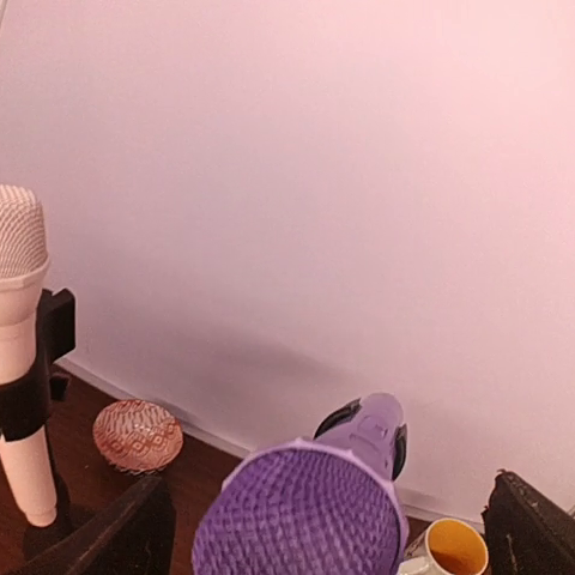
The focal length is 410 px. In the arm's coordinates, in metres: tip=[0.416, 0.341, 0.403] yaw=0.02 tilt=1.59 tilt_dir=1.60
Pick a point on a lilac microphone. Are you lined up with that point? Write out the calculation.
Lilac microphone: pixel (300, 521)
Spot straight below the gripper: (329, 502)
Gap right in the image ≈ -0.011 m
Gap up in the image ≈ -0.019 m
Image right, in the arm's axes = (cos(yaw), sin(yaw)) = (cos(0.02), sin(0.02)) = (1.000, 0.020)
Image up, in the arm's axes = (-sin(yaw), cos(yaw)) = (-0.020, 1.000)
Move = gap right × image right + gap up × image up = -0.011 × (1.000, 0.020) + (-0.019) × (-0.020, 1.000) = (-0.011, -0.019) m
New position = tip + move = (0.416, 0.341) + (-0.011, -0.019) = (0.405, 0.322) m
Length of the move = √((-0.011)² + (-0.019)²) = 0.022 m
Lined up (within 0.02 m)? 0.022 ≥ 0.02, so no
